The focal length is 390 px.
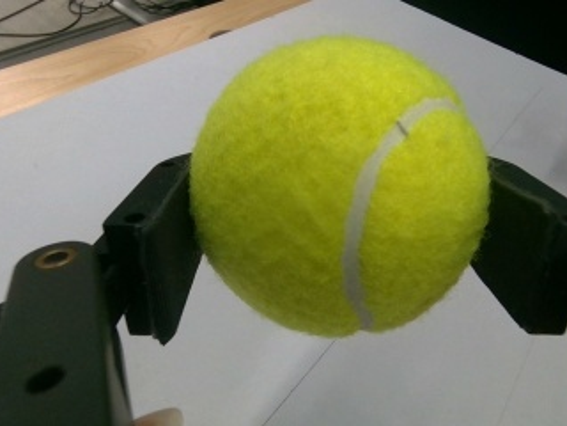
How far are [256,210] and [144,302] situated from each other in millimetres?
30

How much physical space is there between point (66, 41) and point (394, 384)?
1.972 meters

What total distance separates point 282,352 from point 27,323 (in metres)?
0.163

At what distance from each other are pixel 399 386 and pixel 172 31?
0.453 metres

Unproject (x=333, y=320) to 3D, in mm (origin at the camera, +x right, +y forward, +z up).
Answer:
(11, 82, -23)

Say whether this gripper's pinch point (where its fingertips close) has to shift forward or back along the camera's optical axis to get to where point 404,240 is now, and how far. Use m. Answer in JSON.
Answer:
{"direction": "back", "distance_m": 0.036}

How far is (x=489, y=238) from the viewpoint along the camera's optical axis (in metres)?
0.094

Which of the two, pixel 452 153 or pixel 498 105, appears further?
pixel 498 105

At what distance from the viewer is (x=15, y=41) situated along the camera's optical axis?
5.420 ft

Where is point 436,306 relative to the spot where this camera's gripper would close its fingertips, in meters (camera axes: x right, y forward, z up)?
(0.085, 0.127, -0.063)

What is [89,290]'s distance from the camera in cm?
6.6

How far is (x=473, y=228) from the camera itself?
3.09 inches

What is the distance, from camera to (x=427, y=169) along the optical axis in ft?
0.231

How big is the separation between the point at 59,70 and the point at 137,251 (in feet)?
1.326

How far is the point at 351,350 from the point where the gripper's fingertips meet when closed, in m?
0.135

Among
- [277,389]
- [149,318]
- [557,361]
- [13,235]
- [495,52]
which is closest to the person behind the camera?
[149,318]

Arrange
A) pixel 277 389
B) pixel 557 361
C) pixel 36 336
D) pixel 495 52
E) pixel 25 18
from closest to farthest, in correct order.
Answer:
pixel 36 336, pixel 277 389, pixel 557 361, pixel 495 52, pixel 25 18

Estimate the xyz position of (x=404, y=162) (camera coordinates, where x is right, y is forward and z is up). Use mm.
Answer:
(22, 69, 9)

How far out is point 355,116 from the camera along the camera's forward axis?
0.228ft

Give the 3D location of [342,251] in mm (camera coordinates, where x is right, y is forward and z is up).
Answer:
(11, 73, -7)

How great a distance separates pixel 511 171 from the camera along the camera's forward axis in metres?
0.092

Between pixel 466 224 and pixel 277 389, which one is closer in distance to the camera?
pixel 466 224

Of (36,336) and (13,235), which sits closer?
(36,336)

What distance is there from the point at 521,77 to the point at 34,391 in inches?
21.11

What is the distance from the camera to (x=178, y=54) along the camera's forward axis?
39.6cm

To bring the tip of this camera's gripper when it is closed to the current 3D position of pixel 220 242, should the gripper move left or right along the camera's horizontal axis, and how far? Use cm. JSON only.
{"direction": "left", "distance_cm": 2.5}

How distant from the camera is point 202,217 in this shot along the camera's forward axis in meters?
0.088
